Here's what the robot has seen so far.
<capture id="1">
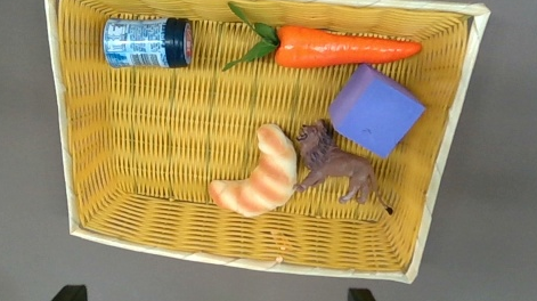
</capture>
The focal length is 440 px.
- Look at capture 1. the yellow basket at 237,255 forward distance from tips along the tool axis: 31.7 centimeters
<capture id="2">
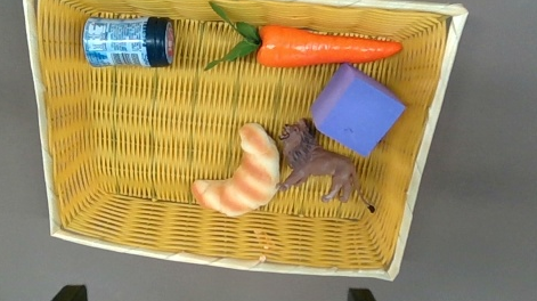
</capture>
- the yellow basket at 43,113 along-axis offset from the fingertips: 28.2 centimeters
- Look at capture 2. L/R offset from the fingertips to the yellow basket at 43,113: 19.2 centimeters to the left
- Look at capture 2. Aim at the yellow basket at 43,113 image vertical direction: up
